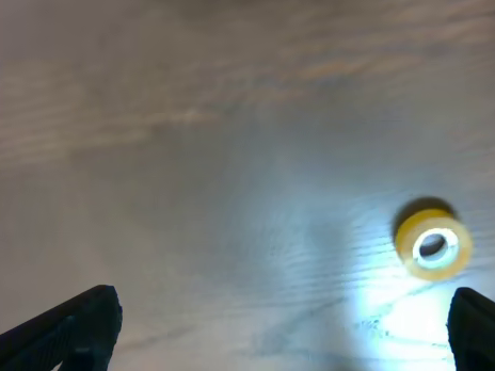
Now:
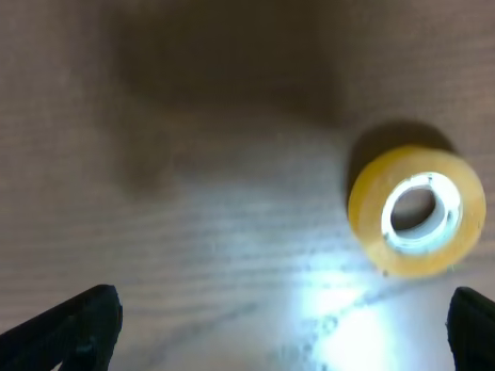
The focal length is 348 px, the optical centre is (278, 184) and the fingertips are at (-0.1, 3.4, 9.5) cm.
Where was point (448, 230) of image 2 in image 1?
[452, 256]
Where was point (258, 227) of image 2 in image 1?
[344, 257]
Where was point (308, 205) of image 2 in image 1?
[373, 243]
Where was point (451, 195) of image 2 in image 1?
[453, 238]
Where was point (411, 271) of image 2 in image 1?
[431, 278]
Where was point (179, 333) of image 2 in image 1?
[302, 314]
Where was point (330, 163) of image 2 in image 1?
[384, 220]
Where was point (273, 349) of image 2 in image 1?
[357, 322]
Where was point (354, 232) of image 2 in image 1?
[399, 258]
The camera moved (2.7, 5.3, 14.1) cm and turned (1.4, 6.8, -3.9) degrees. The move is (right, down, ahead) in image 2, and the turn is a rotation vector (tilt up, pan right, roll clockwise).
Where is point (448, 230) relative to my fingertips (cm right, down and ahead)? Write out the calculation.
Same point in image 1: (452, 256)
Lens distortion: small
With the camera's turn undone = (452, 256) rotated by (-1.4, -6.8, 3.9) degrees = (399, 271)
Shift in x = 399 - 448 = -49 px
Pixels from centre = 399 - 278 = 121 px
Depth = (focal length × move right - pixels from centre × move ahead) / shift = (348 × 2.7 - 121 × 14.1) / (-49) = (939.6 - 1706.1) / (-49) = -766.5 / (-49) = 15.6 cm
Right of the camera = (x - centre x) × depth / focal length = (448 - 278) × 15.6 / 348 = 7.6 cm
Down from the camera = (y - centre y) × depth / focal length = (230 - 184) × 15.6 / 348 = 2.1 cm
Offset = (right, down, depth) - fingertips = (7.6, 2.1, 15.6) - (-0.1, 3.4, 9.5) = (7.7, -1.3, 6.1) cm
If I closed now, would that point be between the fingertips? no
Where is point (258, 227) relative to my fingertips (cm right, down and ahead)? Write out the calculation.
Same point in image 1: (344, 257)
Lens distortion: small
With the camera's turn undone = (344, 257) rotated by (-1.4, -6.8, 3.9) degrees = (297, 268)
Shift in y = 268 - 227 = 41 px
Pixels from centre = 268 - 184 = 84 px
Depth = (focal length × move down - pixels from centre × move ahead) / shift = (348 × 5.3 - 84 × 14.1) / 41 = (1844.4 - 1184.4) / 41 = 660 / 41 = 16.1 cm
Right of the camera = (x - centre x) × depth / focal length = (258 - 278) × 16.1 / 348 = -0.9 cm
Down from the camera = (y - centre y) × depth / focal length = (227 - 184) × 16.1 / 348 = 2.0 cm
Offset = (right, down, depth) - fingertips = (-0.9, 2.0, 16.1) - (-0.1, 3.4, 9.5) = (-0.8, -1.4, 6.6) cm
If I closed now, would that point be between the fingertips? no
